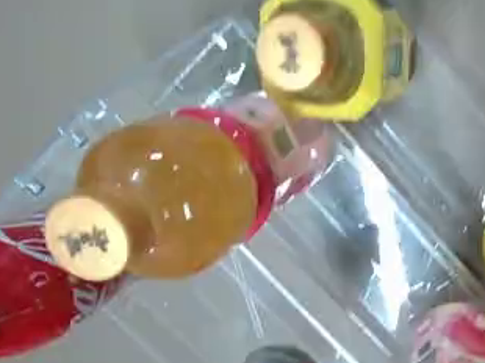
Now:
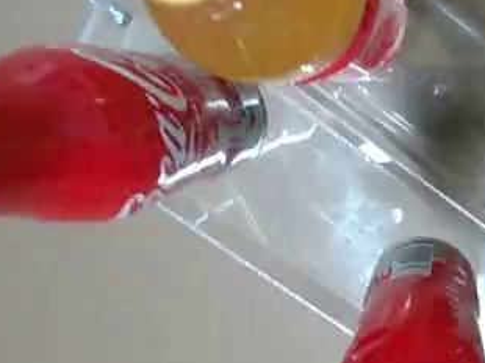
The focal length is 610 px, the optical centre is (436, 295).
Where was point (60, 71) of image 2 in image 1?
[2, 267]
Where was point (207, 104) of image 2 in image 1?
hidden
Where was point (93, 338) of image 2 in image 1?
hidden
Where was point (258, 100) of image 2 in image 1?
hidden
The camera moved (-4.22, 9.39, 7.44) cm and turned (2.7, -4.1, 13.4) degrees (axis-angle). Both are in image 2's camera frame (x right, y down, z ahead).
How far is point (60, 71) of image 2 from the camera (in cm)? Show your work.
Match in image 1: (2, 267)
Lens distortion: too large to triangulate
Depth by eye ≈ 15.6 cm
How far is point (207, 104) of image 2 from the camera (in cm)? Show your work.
Match in image 1: hidden, so can't triangulate
Depth by eye ≈ 21.3 cm
